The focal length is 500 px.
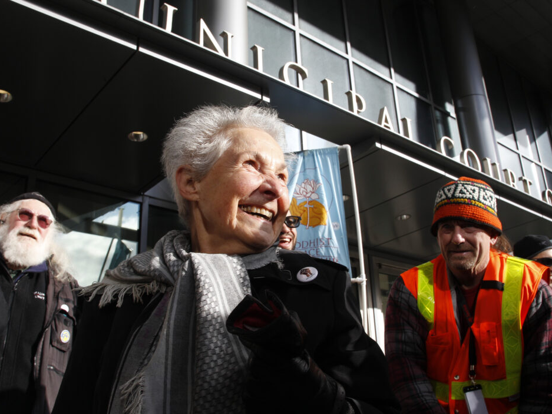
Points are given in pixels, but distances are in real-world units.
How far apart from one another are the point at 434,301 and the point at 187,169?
5.12 feet

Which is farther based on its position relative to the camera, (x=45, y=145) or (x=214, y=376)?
(x=45, y=145)

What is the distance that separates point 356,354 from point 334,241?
10.5 ft

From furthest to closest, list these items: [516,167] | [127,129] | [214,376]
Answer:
[516,167]
[127,129]
[214,376]

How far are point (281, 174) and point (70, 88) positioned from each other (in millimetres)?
3326

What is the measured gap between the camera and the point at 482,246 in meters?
2.70

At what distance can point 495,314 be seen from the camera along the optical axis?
243 centimetres

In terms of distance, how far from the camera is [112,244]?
5.99 meters

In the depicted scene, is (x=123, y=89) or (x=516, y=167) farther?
(x=516, y=167)

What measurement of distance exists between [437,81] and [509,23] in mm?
3757

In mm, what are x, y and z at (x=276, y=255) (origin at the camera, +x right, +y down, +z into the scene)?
(0, 143, 1468)

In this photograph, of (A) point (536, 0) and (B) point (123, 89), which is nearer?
(B) point (123, 89)

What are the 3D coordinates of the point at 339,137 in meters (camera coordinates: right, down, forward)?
(0.78, -0.86, 6.21)

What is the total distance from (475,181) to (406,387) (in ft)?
4.22

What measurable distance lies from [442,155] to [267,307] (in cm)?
604

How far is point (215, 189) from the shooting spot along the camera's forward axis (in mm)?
1551

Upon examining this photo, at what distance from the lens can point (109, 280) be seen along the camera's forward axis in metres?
1.63

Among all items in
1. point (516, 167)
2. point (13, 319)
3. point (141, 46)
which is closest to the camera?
point (13, 319)

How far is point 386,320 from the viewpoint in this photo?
2.68 meters

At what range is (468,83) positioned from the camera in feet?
33.1

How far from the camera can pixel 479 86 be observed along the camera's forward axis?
33.3 feet

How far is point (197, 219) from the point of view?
1.63 m

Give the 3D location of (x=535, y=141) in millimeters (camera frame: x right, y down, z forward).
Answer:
(6857, -1742, 13119)
